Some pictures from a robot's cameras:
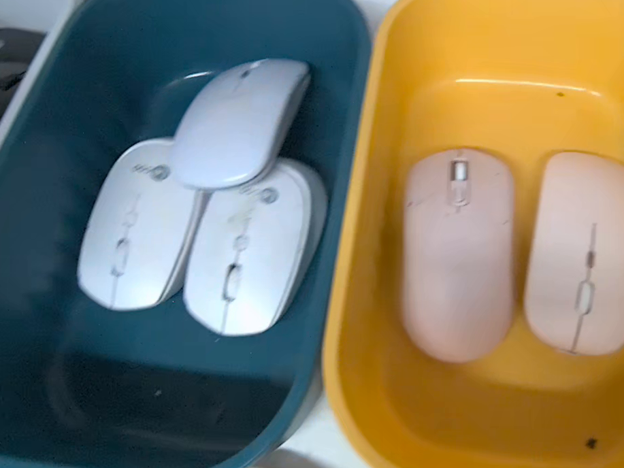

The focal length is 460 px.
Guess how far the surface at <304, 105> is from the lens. 31 cm.
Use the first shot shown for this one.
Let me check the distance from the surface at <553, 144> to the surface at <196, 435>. 25 cm.
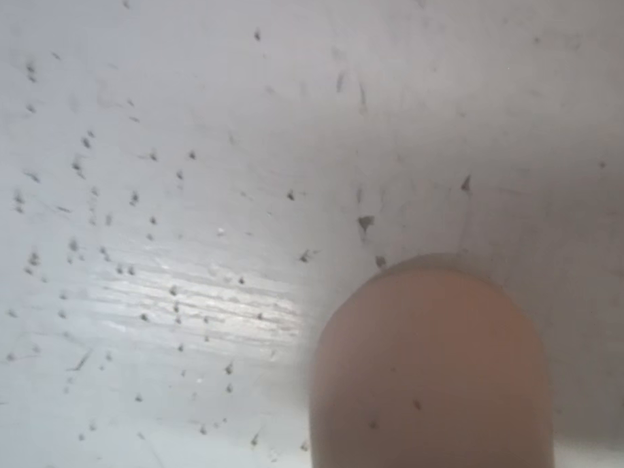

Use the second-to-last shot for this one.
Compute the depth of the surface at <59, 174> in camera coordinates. 28 cm.
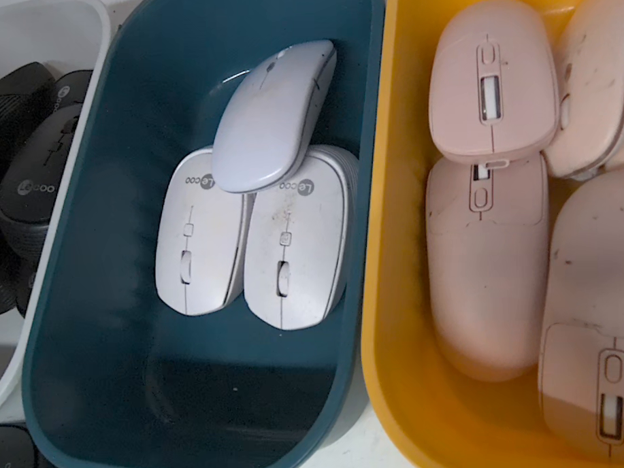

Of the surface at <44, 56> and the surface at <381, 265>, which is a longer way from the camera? The surface at <44, 56>.
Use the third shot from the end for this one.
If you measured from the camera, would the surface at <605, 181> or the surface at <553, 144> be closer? The surface at <605, 181>.
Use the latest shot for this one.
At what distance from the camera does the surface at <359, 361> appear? 18 cm.
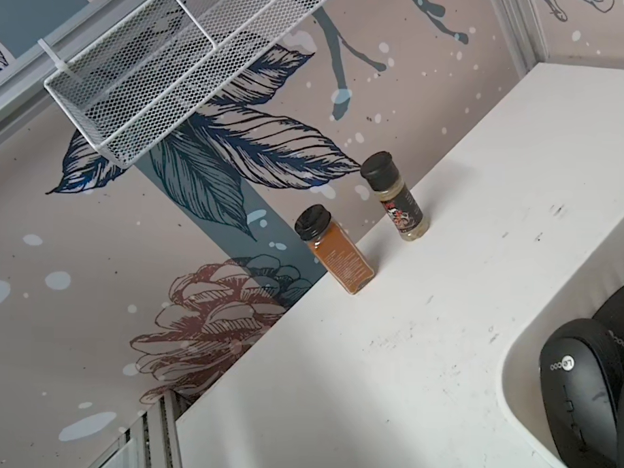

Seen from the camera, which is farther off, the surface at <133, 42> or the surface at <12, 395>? The surface at <12, 395>.
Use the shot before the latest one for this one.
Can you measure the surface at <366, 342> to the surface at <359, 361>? 1 cm.
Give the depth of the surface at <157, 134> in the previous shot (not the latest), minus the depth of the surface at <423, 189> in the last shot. -32 cm.
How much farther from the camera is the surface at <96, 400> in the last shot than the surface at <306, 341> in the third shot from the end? 56 cm.
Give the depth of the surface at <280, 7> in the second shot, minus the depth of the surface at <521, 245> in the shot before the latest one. -8 cm.
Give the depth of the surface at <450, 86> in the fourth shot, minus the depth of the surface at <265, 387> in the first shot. 45 cm.
